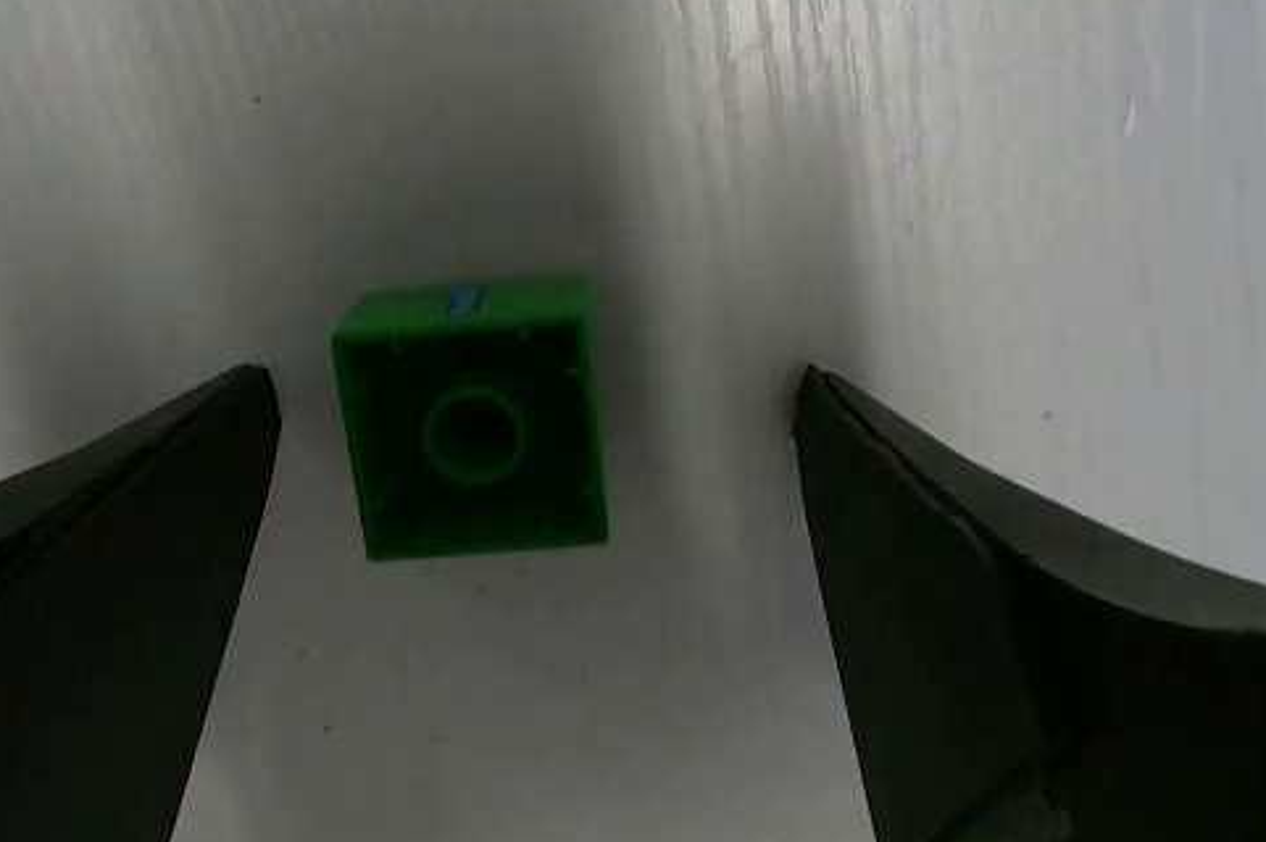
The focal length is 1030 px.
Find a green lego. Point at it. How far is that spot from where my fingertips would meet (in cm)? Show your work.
Where the fingertips would meet: pixel (533, 393), depth ≈ 14.9 cm
Green lego: pixel (461, 380), depth ≈ 13.2 cm
Forward = object depth - fingertip depth = 13.2 - 14.9 = -1.7 cm
Right of the fingertips ≈ -0.8 cm
Down from the fingertips ≈ -0.4 cm
Straight-line distance = sqrt(forward^2 + right^2 + down^2) = sqrt((-1.7)^2 + (-0.8)^2 + (-0.4)^2) = 1.9 cm
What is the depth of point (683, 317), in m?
0.148
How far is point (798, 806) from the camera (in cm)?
16.9
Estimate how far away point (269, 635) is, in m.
0.162
